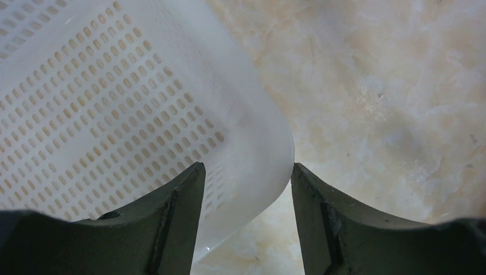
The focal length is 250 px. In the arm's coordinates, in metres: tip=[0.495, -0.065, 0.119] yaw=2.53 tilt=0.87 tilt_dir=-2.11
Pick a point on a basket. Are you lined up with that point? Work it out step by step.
Basket: pixel (114, 85)
Going straight down, the gripper lands at: (254, 157)
Offset right in the image ≈ -0.138 m
Offset up in the image ≈ 0.070 m
Image right, in the arm's axes = (cos(yaw), sin(yaw)) = (cos(2.53), sin(2.53)) = (-0.819, 0.574)
Image up, in the arm's axes = (-sin(yaw), cos(yaw)) = (-0.574, -0.819)
Move = offset right × image right + offset up × image up = -0.138 × (-0.819, 0.574) + 0.070 × (-0.574, -0.819) = (0.073, -0.137) m
Goal = tip + move = (0.495, -0.065) + (0.073, -0.137) = (0.568, -0.202) m
Length of the move = √(0.073² + (-0.137)²) = 0.155 m
Lined up (within 0.02 m)? 0.155 ≥ 0.02, so no
